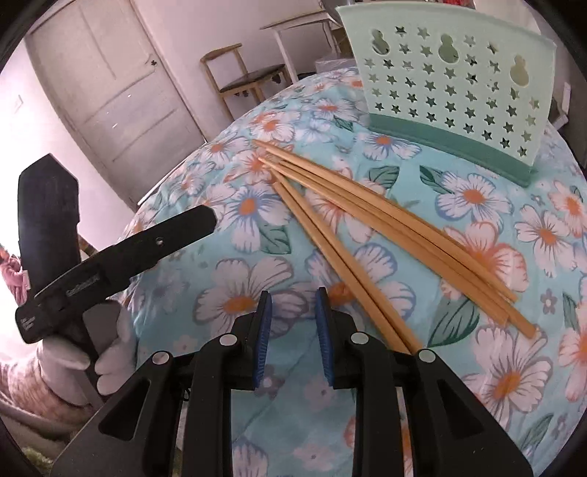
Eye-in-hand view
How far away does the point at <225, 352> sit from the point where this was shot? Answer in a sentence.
Along the camera's viewing axis, the point at <225, 352> is 7.1 centimeters out.
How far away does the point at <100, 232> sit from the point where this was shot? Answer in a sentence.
Along the camera's viewing axis, the point at <100, 232> is 113.5 centimeters out.
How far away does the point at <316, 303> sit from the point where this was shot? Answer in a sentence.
Along the camera's viewing axis, the point at <316, 303> is 11.2 centimeters out.
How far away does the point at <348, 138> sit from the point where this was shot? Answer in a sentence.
Along the camera's viewing axis, the point at <348, 138> is 20.1 centimeters out.
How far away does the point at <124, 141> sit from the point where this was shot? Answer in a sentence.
Along the camera's viewing axis, the point at <124, 141> is 117.8 centimeters out.
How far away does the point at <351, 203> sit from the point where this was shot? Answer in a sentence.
Along the camera's viewing axis, the point at <351, 203> is 14.5 centimeters out.
